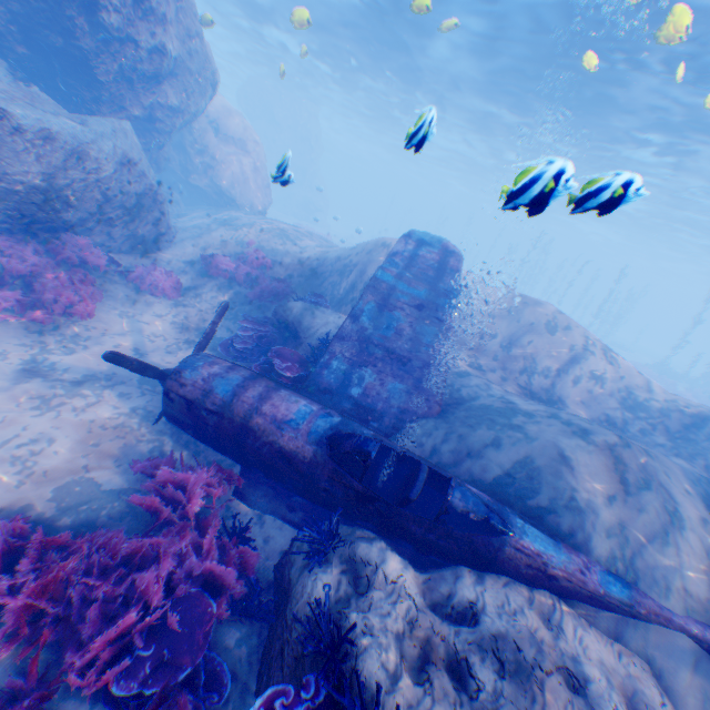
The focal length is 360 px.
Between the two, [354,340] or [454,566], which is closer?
[454,566]

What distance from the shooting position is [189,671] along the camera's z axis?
3631mm

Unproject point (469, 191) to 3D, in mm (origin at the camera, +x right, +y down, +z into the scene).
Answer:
(20023, -28535, 61906)

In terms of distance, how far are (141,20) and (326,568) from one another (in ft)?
43.5

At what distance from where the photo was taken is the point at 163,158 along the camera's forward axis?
599 inches

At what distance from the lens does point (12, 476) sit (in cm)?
475

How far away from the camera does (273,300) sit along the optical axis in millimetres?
12086

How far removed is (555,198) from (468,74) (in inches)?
929

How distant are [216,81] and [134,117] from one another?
548 cm

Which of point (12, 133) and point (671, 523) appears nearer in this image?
point (671, 523)

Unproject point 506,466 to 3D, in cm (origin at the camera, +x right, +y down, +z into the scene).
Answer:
(232, 171, 544)

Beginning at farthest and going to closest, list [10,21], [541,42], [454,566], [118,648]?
[541,42] > [10,21] > [454,566] > [118,648]

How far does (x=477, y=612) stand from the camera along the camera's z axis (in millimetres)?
3908

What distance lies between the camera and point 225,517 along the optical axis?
17.8 feet

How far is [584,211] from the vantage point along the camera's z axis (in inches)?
125

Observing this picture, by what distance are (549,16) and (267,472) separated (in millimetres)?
19035

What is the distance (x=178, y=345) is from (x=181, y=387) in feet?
11.5

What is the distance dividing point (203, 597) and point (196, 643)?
44cm

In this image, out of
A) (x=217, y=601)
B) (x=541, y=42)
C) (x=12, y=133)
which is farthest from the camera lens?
(x=541, y=42)

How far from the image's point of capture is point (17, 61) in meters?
9.18

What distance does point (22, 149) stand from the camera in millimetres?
7504

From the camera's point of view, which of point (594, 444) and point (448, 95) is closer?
point (594, 444)

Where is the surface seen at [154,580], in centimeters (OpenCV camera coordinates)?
(-218, 246, 387)
